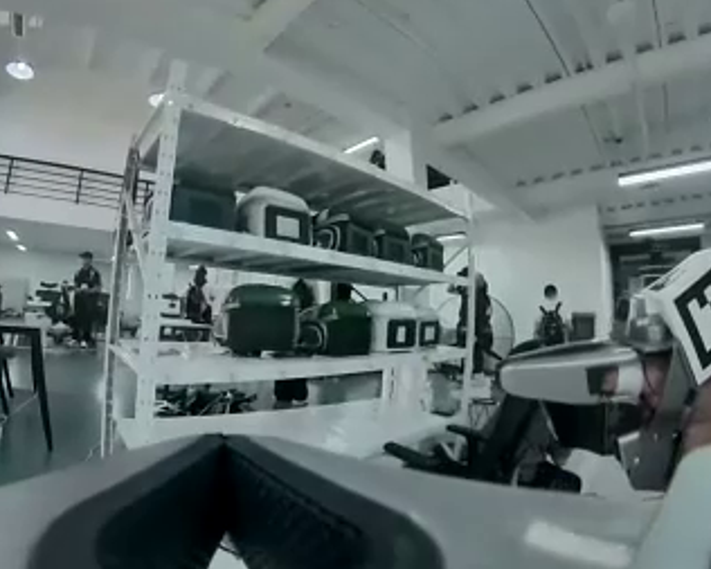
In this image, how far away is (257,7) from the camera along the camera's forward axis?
5.075 ft

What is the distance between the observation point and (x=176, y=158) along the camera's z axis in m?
1.24

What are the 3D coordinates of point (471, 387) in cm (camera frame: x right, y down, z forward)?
(80.0, 68.4, 238.5)

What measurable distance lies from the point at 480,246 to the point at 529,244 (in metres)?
0.80

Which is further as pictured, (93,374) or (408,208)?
(93,374)

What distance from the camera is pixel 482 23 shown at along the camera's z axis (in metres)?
1.85

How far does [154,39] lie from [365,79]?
60.22 inches

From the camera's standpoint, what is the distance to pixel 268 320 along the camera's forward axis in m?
1.21

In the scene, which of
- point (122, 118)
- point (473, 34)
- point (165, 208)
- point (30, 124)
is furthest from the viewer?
point (122, 118)

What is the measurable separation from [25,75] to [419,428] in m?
7.32

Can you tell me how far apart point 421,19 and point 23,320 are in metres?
3.01

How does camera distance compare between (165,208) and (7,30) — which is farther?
(7,30)

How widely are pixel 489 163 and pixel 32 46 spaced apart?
6941 millimetres

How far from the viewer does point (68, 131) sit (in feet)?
14.58

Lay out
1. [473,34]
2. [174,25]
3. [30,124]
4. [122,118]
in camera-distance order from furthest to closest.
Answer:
1. [122,118]
2. [30,124]
3. [473,34]
4. [174,25]

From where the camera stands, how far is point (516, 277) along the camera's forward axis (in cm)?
552.9

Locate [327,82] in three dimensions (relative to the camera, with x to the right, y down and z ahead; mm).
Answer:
(-106, -1316, 2061)

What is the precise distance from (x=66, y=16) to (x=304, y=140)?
1.40m

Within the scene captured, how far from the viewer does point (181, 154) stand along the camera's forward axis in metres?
1.19

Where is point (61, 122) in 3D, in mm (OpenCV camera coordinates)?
(-5256, -3183, 4326)

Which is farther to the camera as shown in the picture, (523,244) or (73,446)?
(523,244)

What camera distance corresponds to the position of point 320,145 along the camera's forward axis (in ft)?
4.22

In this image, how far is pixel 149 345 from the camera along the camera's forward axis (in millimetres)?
780
